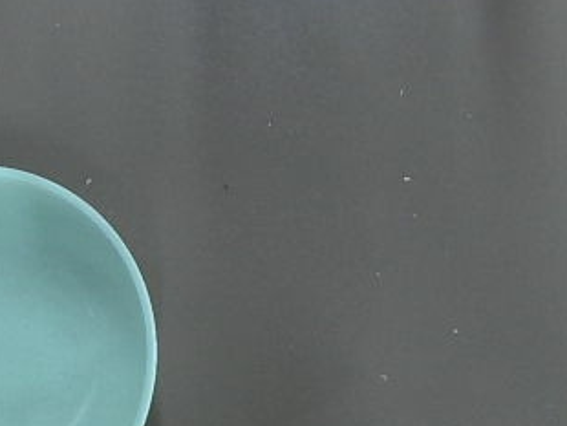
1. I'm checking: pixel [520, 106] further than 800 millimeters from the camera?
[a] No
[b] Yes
[a] No
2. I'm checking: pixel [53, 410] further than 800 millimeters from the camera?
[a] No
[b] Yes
[a] No
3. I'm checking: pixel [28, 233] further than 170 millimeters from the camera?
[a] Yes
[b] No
[a] Yes
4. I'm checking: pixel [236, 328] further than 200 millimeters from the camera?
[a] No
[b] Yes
[b] Yes
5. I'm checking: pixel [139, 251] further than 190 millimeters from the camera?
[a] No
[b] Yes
[b] Yes
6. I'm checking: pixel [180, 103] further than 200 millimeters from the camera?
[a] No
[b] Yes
[b] Yes
